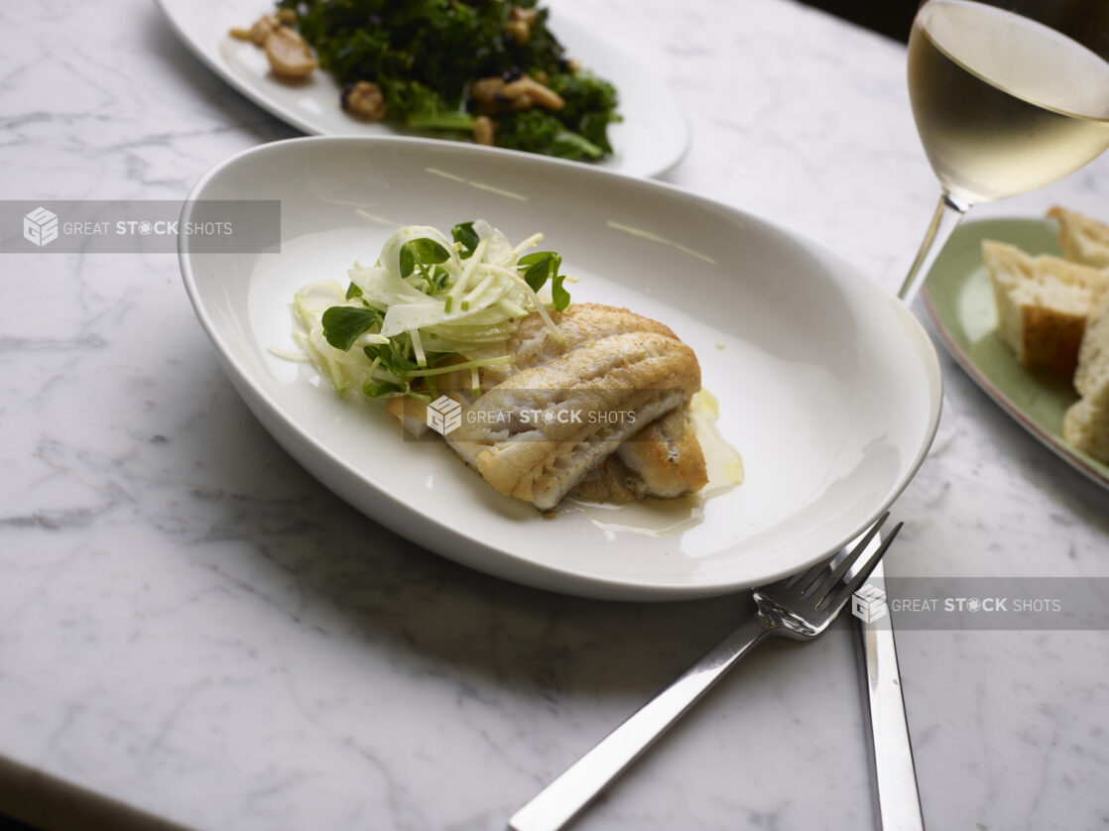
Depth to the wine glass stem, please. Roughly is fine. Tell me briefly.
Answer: In camera coordinates, the wine glass stem has a depth of 21 in.
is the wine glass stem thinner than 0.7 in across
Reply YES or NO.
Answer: YES.
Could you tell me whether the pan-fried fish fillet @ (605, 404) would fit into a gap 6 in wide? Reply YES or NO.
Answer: YES.
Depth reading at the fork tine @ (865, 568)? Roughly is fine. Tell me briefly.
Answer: The distance between the lens and the fork tine @ (865, 568) is 17 in.
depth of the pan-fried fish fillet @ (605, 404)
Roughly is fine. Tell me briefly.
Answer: The depth of the pan-fried fish fillet @ (605, 404) is 17 in.
